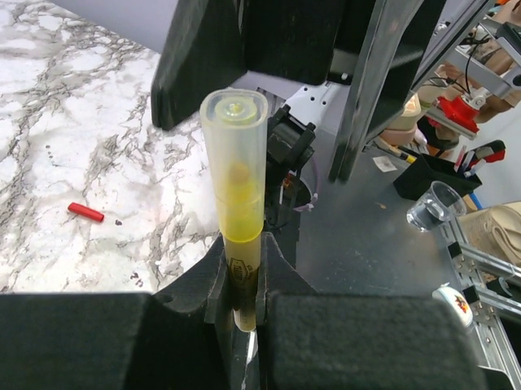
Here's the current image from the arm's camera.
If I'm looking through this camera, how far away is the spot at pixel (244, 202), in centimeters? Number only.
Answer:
7.1
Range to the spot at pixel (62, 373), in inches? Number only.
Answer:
1.2
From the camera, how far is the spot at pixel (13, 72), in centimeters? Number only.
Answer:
50.1
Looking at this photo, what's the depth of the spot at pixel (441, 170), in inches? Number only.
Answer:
29.8
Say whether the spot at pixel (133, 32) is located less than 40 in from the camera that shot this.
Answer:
yes
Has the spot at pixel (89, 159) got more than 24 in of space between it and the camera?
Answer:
no
